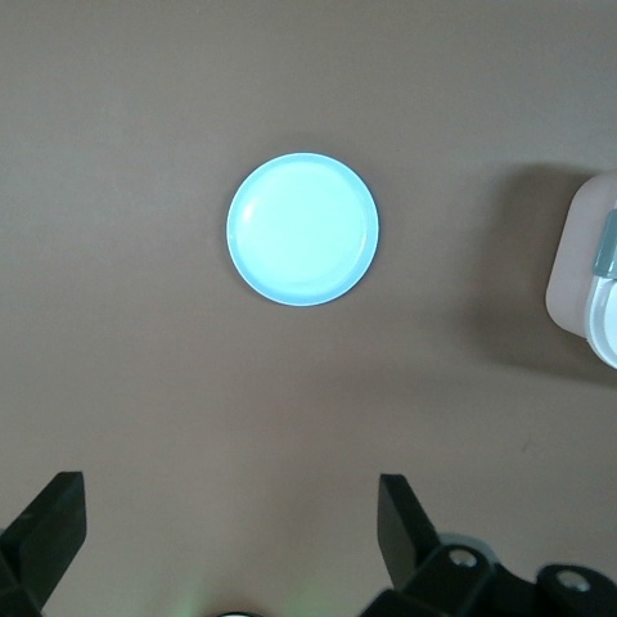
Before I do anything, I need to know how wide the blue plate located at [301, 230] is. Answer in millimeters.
188 mm

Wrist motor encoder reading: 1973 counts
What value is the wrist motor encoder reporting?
The wrist motor encoder reports 1973 counts.

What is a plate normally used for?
Serving or holding food

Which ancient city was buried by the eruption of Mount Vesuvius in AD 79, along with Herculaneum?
Pompeii

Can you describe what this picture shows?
A light blue round dish sits on a plain surface, with a white container partly in view at the right edge and black gripper fingers at the bottom.

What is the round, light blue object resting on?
It is resting on a plain greyish-beige surface.

